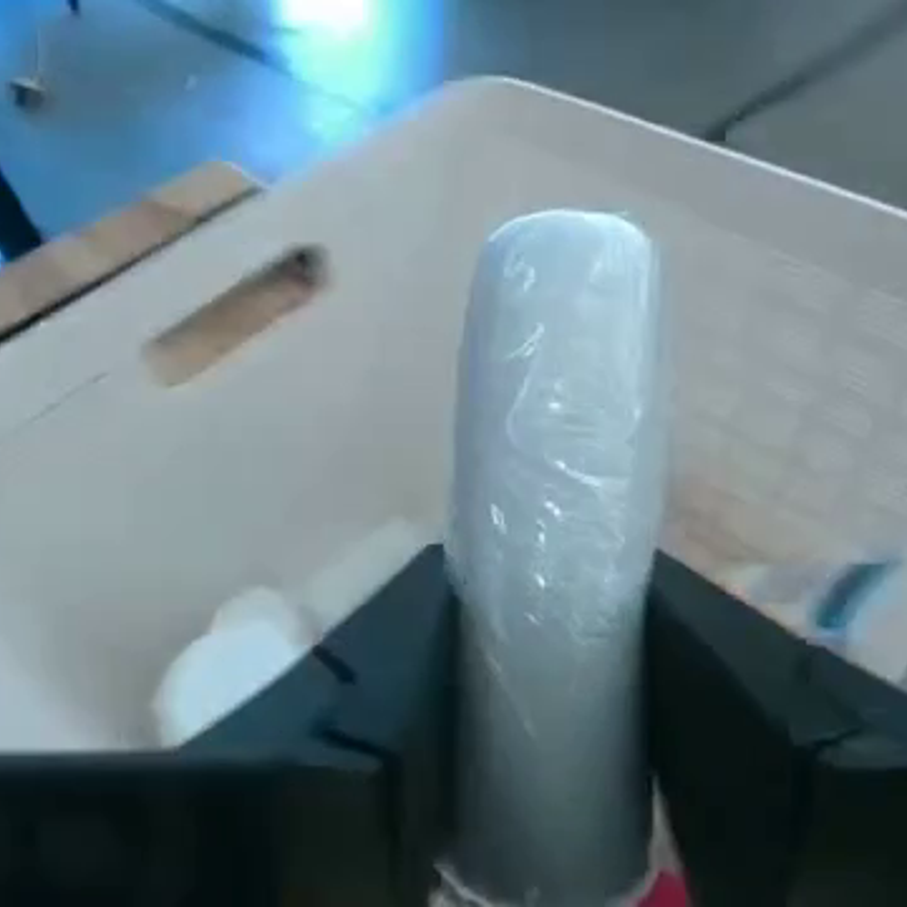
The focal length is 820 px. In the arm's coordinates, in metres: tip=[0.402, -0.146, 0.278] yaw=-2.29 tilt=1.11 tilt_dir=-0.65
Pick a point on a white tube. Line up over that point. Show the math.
White tube: at (550, 454)
Where the gripper would land: (558, 589)
Gap right in the image ~ 0.001 m
Gap up in the image ~ 0.000 m
Image right, in the arm's axes = (cos(yaw), sin(yaw)) = (cos(-2.29), sin(-2.29)) = (-0.659, -0.752)
Image up, in the arm's axes = (-sin(yaw), cos(yaw)) = (0.752, -0.659)
Move = gap right * image right + gap up * image up = 0.001 * (-0.659, -0.752) + 0.000 * (0.752, -0.659) = (-0.001, -0.001) m
Goal = tip + move = (0.402, -0.146) + (-0.001, -0.001) = (0.401, -0.147) m
Distance to move = sqrt((-0.001)**2 + (-0.001)**2) = 0.001 m
Already lined up (within 0.02 m)? 0.001 < 0.02, so yes
